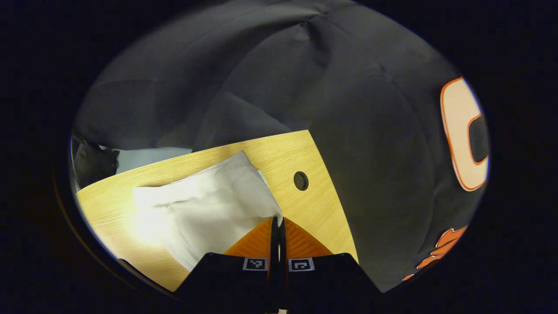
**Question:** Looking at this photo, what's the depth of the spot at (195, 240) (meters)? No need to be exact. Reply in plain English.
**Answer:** The spot at (195, 240) appears at a camera distance of 0.14 meters.

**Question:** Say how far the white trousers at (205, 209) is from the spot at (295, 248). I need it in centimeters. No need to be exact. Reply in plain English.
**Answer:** Going straight from the white trousers at (205, 209) to the spot at (295, 248) covers 15 centimeters.

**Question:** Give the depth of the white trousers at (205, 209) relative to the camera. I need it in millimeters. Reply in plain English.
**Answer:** From the viewpoint of this photo, the white trousers at (205, 209) is 170 millimeters away.

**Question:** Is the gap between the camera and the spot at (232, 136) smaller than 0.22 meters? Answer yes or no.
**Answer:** no

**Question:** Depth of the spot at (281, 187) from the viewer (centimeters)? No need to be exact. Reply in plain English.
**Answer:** In camera coordinates, the spot at (281, 187) has a depth of 33 centimeters.

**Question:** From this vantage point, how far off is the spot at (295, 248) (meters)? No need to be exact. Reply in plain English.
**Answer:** The spot at (295, 248) appears at a camera distance of 0.08 meters.

